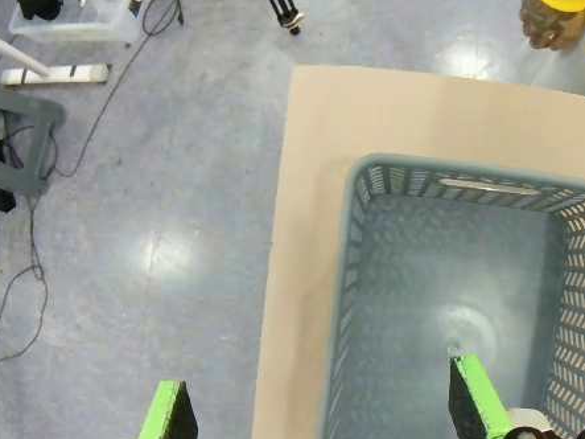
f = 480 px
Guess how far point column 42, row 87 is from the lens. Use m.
1.59
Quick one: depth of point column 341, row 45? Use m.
1.38
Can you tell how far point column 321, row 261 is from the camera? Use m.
0.46
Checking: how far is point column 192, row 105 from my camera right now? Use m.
1.46
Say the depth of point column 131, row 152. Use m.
1.49
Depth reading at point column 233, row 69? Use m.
1.44
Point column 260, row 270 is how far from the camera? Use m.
1.37
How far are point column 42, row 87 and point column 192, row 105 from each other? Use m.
0.65
